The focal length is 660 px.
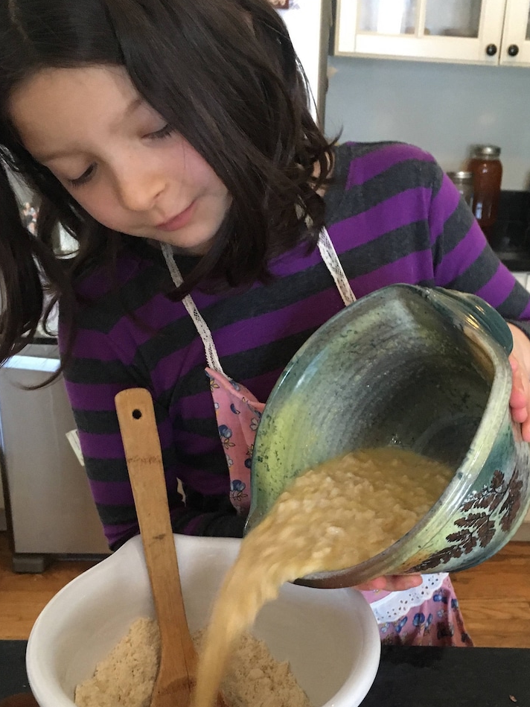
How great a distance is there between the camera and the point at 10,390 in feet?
5.27

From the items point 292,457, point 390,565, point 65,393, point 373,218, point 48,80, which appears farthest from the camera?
point 65,393

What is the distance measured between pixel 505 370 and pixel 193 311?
1.28ft

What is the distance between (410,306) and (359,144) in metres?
0.29

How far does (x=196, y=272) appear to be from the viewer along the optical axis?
657 mm

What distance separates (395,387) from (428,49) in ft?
4.33

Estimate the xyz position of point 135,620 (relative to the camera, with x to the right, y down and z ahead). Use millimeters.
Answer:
(-113, 233, 576)

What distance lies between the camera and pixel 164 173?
1.81 ft

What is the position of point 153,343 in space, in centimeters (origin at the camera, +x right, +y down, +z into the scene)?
(-12, -1, 72)

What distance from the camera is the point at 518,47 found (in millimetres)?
1644

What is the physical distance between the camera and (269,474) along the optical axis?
0.57m

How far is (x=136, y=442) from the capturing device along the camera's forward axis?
0.56m

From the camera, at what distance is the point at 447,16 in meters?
1.70

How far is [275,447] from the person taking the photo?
575 mm

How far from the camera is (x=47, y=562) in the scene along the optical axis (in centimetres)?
182

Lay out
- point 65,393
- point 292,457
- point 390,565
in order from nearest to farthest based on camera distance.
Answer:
1. point 390,565
2. point 292,457
3. point 65,393

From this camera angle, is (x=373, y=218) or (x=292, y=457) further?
(x=373, y=218)

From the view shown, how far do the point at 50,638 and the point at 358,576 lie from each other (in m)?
0.24

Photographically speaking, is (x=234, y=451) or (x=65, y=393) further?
(x=65, y=393)

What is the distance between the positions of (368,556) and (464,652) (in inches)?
8.4

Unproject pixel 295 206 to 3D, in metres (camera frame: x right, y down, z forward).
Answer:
(0.03, -0.15, 0.66)

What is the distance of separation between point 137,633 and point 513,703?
0.33 meters

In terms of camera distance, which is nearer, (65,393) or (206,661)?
(206,661)
